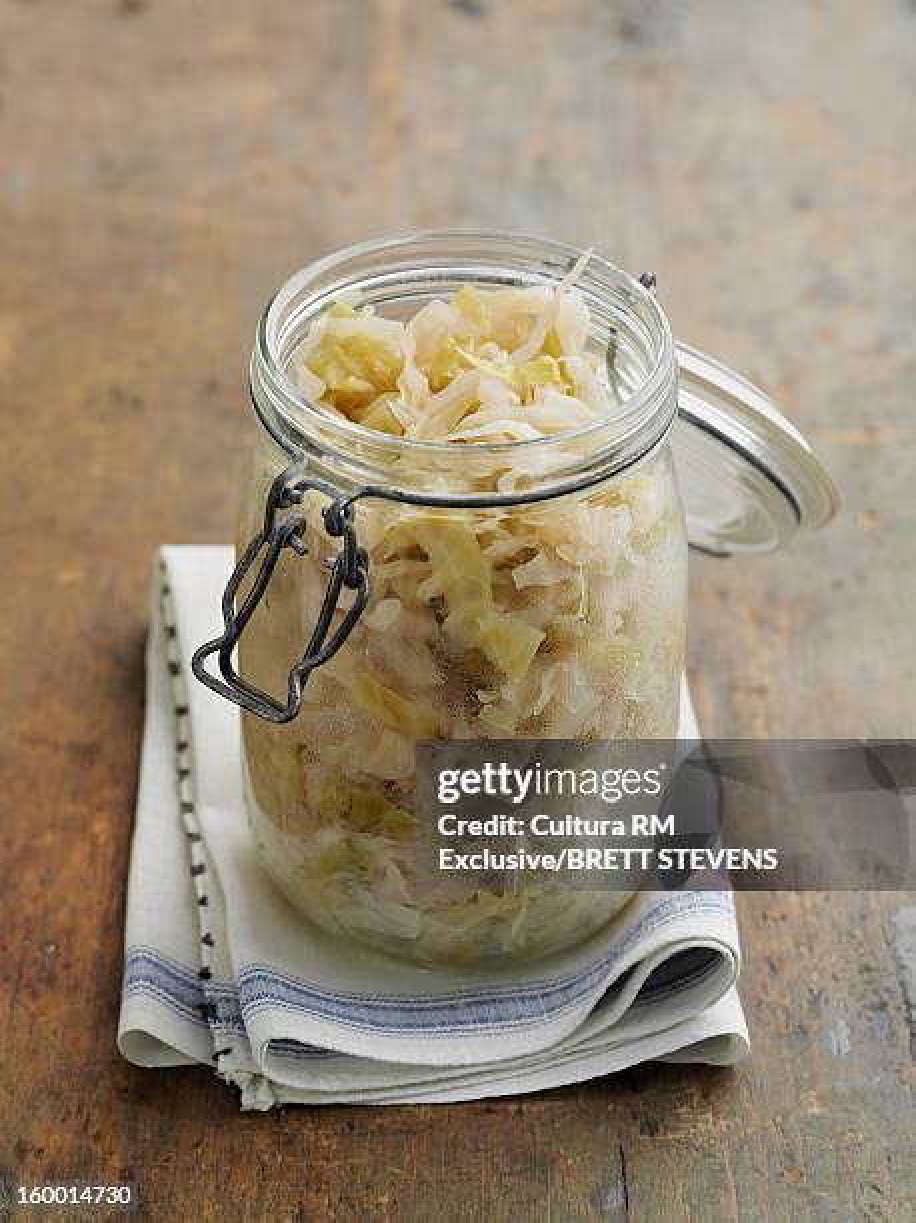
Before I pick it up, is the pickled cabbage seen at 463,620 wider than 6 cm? Yes
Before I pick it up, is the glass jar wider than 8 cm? Yes
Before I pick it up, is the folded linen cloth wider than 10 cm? Yes
